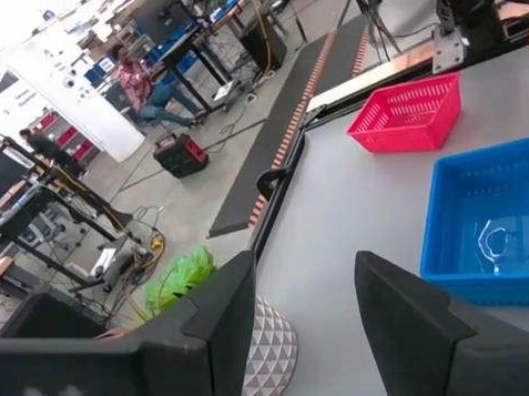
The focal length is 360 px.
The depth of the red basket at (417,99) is 22.9 inches.
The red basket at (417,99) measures 6.2 inches across.
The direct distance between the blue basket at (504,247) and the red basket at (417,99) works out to 12.2 inches.
